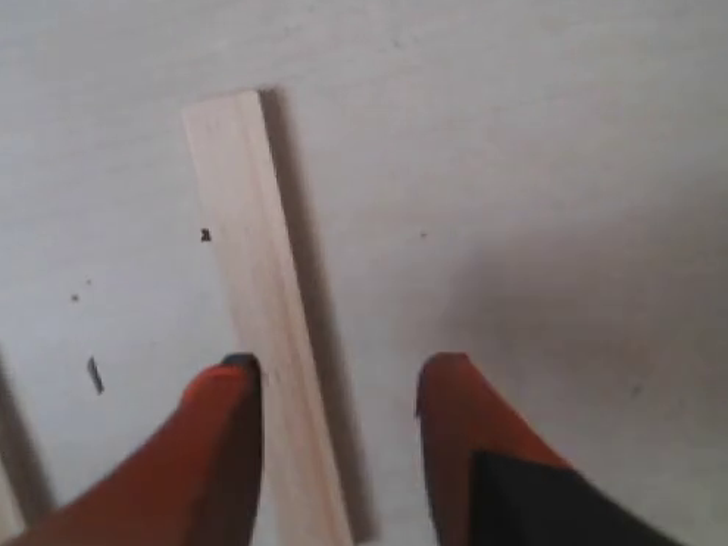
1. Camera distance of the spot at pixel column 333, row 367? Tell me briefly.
The camera is 6.6 in from the spot at pixel column 333, row 367.
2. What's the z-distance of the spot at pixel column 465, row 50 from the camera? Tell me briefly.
Around 6.2 in.
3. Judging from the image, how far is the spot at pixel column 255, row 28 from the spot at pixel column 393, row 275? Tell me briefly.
I'd say 2.5 in.
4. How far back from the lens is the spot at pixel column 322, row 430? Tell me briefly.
It's 6.6 in away.
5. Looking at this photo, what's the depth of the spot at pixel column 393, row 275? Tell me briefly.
Roughly 6.5 in.
